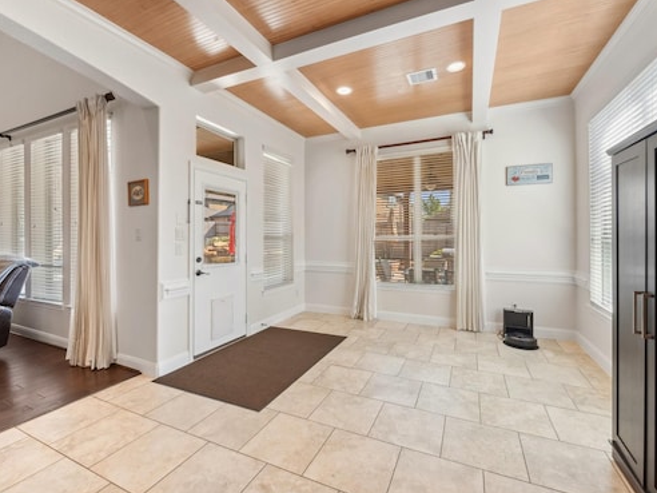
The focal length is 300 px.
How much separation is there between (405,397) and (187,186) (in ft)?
9.79

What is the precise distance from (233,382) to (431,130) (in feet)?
13.9

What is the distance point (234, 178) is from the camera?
3.96m

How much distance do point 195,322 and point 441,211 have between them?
12.0 feet

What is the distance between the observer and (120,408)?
250cm

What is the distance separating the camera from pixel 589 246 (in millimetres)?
3437

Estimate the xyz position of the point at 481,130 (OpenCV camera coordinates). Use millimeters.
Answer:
(2189, -1675, 4252)

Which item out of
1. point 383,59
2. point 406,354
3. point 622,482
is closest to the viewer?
point 622,482

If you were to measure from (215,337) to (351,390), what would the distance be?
1.84 m

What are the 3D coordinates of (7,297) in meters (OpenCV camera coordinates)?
(-3.85, 0.59, 3.75)

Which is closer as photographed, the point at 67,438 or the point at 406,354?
the point at 67,438

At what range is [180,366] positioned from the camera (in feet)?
10.6

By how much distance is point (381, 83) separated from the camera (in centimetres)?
343

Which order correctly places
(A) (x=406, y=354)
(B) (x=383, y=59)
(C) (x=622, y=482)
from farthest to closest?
(A) (x=406, y=354) → (B) (x=383, y=59) → (C) (x=622, y=482)

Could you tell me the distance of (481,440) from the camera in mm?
2060

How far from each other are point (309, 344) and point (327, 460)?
2029 mm

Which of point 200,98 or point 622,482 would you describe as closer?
point 622,482

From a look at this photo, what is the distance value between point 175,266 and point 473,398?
3.06 metres

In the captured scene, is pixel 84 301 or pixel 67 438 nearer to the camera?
pixel 67 438

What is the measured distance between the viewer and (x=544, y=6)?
2210 millimetres

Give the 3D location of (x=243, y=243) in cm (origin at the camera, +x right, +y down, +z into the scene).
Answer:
(-115, -5, 415)

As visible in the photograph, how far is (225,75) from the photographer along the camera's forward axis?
3.04 meters

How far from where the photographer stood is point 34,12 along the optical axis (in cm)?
210
